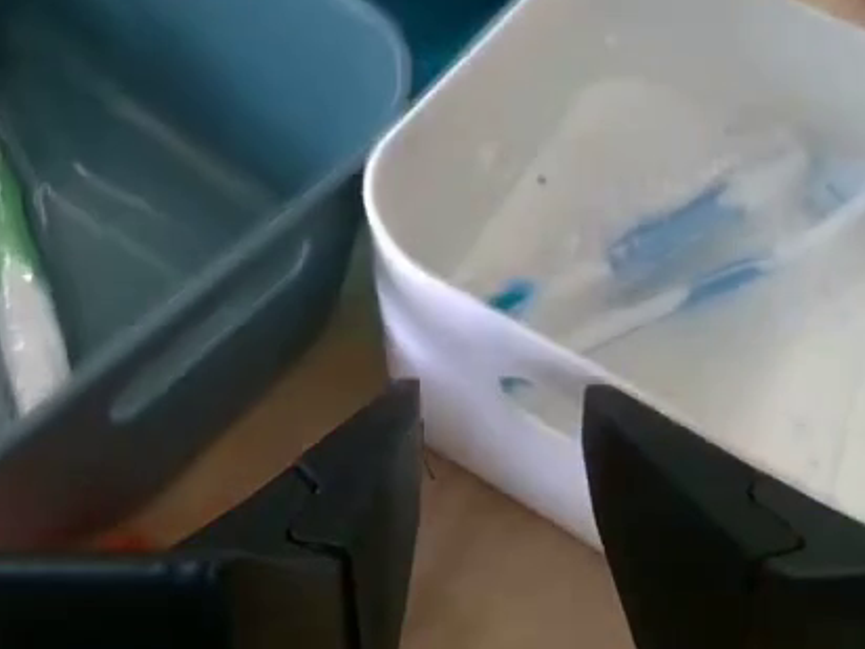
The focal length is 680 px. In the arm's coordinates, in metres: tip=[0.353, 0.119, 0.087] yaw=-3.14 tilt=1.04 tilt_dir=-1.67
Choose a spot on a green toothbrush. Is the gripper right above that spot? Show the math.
Green toothbrush: at (32, 349)
Spot straight below the gripper: (436, 568)
Gap right in the picture ≈ -0.104 m
Gap up in the picture ≈ 0.042 m
Picture right, in the arm's axes = (cos(yaw), sin(yaw)) = (cos(-3.14), sin(-3.14)) = (-1.000, -0.002)
Picture up, in the arm's axes = (-sin(yaw), cos(yaw)) = (0.002, -1.000)
Move = gap right × picture right + gap up × picture up = -0.104 × (-1.000, -0.002) + 0.042 × (0.002, -1.000) = (0.104, -0.042) m
Target = tip + move = (0.353, 0.119) + (0.104, -0.042) = (0.457, 0.077) m
Length of the move = √(0.104² + (-0.042)²) = 0.112 m
Lined up (within 0.02 m)? 0.112 ≥ 0.02, so no
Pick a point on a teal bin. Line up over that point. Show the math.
Teal bin: at (196, 80)
Spot straight below the gripper: (436, 568)
Gap right in the picture ≈ -0.079 m
Gap up in the picture ≈ 0.123 m
Picture right, in the arm's axes = (cos(yaw), sin(yaw)) = (cos(-3.14), sin(-3.14)) = (-1.000, -0.002)
Picture up, in the arm's axes = (-sin(yaw), cos(yaw)) = (0.002, -1.000)
Move = gap right × picture right + gap up × picture up = -0.079 × (-1.000, -0.002) + 0.123 × (0.002, -1.000) = (0.079, -0.123) m
Target = tip + move = (0.353, 0.119) + (0.079, -0.123) = (0.432, -0.004) m
Length of the move = √(0.079² + (-0.123)²) = 0.146 m
Lined up already (within 0.02 m)? 0.146 ≥ 0.02, so no
